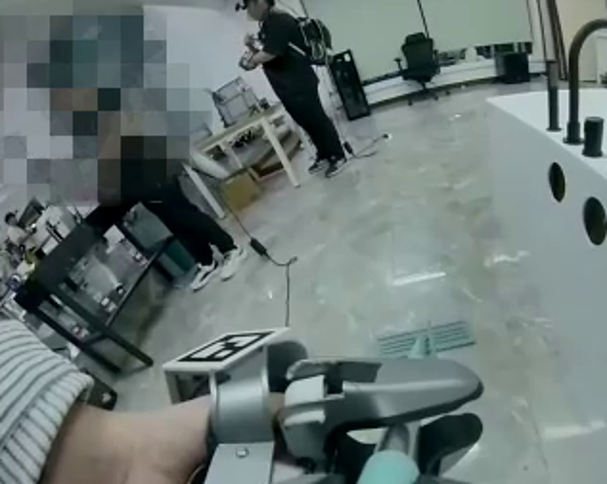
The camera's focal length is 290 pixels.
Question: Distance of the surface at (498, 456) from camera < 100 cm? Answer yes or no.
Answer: yes

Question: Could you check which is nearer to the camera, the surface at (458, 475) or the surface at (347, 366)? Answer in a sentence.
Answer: Weighing the surface at (458, 475) against the surface at (347, 366) for camera distance, the nearer is the surface at (347, 366).

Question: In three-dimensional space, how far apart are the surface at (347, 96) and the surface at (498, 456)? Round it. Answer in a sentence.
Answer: The surface at (347, 96) and the surface at (498, 456) are 502 cm apart.

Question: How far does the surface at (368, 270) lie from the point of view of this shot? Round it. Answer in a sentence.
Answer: The surface at (368, 270) has a depth from the camera of 139 cm.

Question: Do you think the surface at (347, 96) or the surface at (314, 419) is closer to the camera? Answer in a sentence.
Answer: Between the surface at (347, 96) and the surface at (314, 419), the one closer to the camera is the surface at (314, 419).

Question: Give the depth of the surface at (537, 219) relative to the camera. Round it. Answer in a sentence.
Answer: The surface at (537, 219) lies at roughly 78 cm from the camera.

